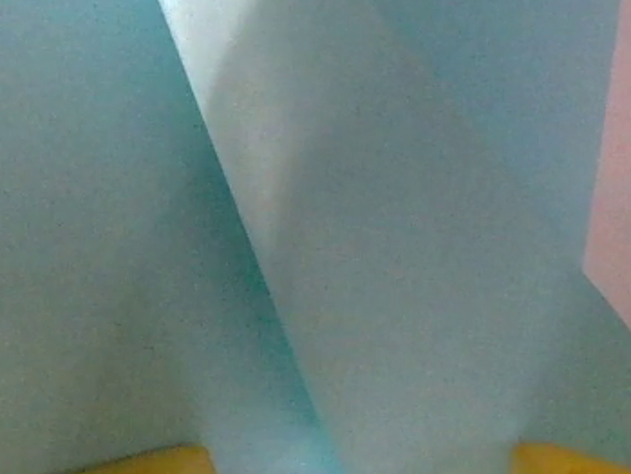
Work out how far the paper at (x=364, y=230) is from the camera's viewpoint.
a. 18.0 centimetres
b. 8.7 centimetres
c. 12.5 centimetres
b
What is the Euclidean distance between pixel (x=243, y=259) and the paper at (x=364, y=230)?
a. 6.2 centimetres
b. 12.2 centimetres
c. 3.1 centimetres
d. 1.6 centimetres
d
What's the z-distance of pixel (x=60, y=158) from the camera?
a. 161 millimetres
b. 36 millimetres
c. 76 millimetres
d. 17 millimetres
c
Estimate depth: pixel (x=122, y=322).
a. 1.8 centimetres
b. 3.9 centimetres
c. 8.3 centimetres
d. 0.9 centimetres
c
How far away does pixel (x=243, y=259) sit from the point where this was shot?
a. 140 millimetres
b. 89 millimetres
b
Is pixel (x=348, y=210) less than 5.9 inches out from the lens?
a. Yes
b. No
a
